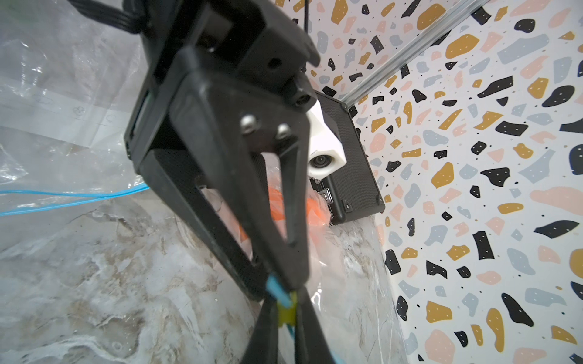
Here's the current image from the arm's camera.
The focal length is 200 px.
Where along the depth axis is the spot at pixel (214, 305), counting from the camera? 242 millimeters
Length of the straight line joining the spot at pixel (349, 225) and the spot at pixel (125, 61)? 492 millimeters
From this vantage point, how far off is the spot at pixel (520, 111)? 424 millimeters
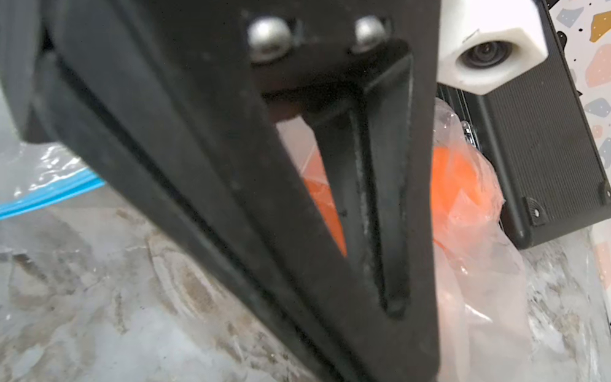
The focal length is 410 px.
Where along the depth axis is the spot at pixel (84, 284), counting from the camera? 235 millimeters
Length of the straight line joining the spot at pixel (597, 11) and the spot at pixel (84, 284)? 688 millimeters
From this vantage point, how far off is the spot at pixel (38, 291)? 227 millimeters
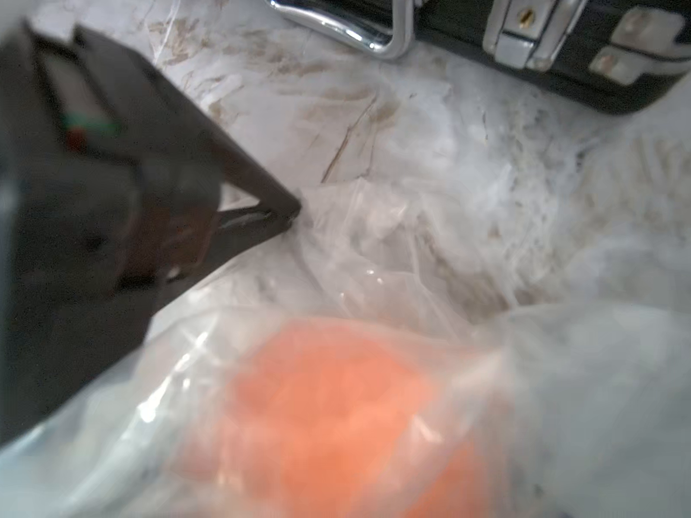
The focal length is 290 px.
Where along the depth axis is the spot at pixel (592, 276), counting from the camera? 116 millimeters
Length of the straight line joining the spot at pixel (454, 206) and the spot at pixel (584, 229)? 48 millimeters
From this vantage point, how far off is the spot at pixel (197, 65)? 184 millimeters
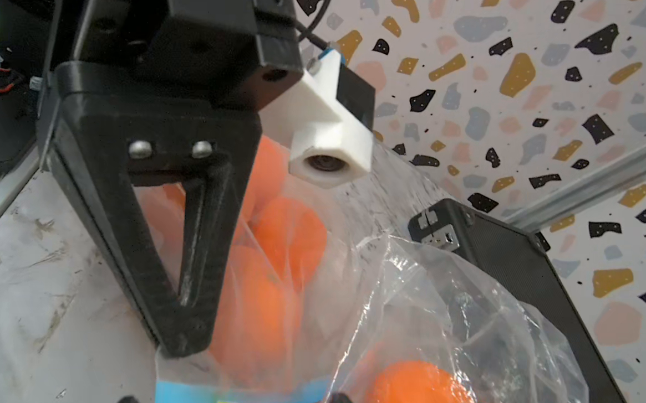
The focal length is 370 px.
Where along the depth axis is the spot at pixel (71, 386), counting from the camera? 184 millimeters
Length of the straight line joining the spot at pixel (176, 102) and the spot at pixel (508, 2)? 576 millimeters
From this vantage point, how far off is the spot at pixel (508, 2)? 565 millimeters
